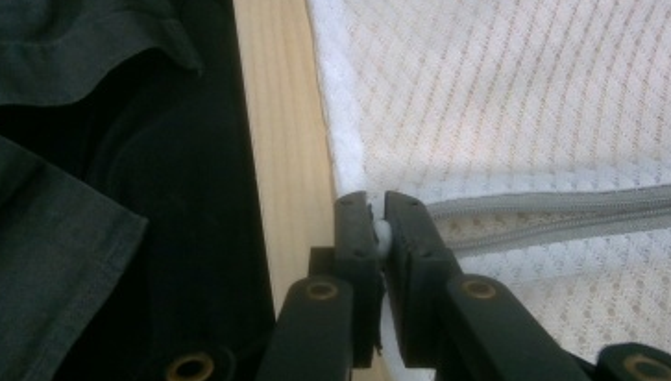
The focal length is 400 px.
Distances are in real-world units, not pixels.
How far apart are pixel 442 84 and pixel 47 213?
0.542 feet

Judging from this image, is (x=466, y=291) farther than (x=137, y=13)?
No

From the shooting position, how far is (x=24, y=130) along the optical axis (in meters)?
0.166

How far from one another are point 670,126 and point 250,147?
0.465ft

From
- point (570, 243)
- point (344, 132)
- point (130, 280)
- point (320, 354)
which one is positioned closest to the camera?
point (320, 354)

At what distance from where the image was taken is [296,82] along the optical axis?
14.1cm

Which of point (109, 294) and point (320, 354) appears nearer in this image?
point (320, 354)

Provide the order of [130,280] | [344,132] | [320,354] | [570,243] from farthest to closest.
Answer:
[130,280] > [344,132] > [570,243] > [320,354]

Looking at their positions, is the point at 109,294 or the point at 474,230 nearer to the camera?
the point at 474,230

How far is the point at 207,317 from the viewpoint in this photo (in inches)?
6.94

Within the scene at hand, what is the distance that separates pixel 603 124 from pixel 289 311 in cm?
13.0

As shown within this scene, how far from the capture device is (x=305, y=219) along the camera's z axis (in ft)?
0.427

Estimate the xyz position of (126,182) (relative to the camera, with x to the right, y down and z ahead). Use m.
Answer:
(-0.092, -0.004, 0.177)

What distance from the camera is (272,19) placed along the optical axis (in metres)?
0.147

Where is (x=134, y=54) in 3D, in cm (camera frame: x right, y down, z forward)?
(-9.2, -6.2, 18.4)

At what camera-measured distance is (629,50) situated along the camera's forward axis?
138mm

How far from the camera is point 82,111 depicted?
18.0 cm

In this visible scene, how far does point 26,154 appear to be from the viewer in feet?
0.520

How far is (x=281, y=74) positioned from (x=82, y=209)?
4.09 inches

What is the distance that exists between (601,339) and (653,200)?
4.2cm

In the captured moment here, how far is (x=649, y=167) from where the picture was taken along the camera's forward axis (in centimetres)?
12.6

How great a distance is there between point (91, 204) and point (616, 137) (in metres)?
0.203

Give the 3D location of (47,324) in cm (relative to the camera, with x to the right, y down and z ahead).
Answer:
(-11.3, 5.3, 15.7)
